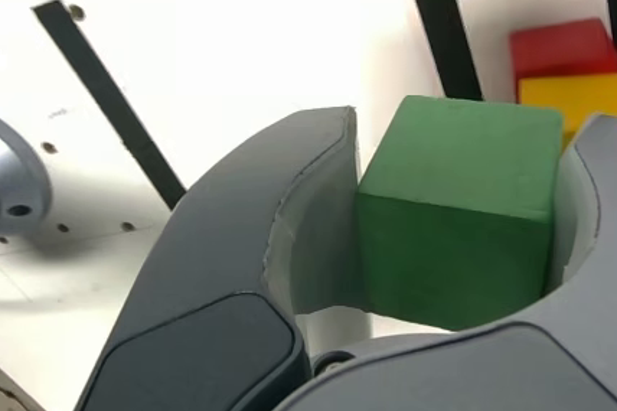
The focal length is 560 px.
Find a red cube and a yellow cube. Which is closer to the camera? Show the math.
Red cube: pixel (577, 48), depth ≈ 23.1 cm
Yellow cube: pixel (606, 93), depth ≈ 20.6 cm
Comparison: 20.6 < 23.1
Closer: yellow cube
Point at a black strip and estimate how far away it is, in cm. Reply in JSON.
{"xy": [54, 16], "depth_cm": 29.1}
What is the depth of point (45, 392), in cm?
53.4
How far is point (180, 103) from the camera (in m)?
0.31
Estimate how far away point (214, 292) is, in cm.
7.6
